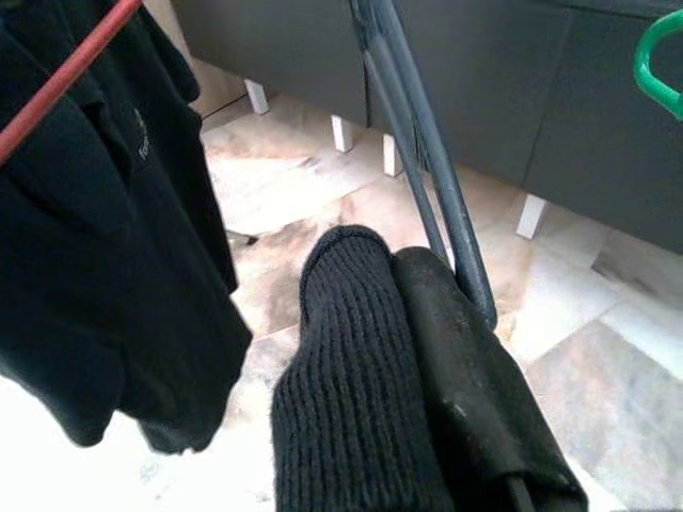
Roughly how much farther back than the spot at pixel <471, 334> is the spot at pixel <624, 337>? 733 mm
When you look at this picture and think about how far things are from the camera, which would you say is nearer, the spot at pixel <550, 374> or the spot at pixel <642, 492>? The spot at pixel <642, 492>
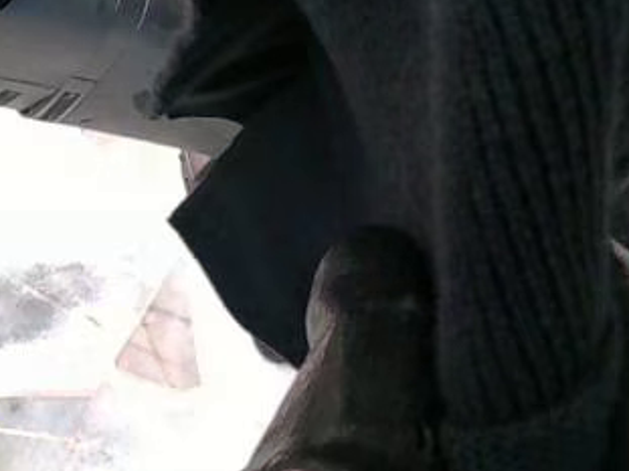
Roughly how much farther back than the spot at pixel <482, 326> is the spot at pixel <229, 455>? 748 mm
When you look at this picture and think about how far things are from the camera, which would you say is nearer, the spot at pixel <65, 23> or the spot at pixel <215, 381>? The spot at pixel <65, 23>
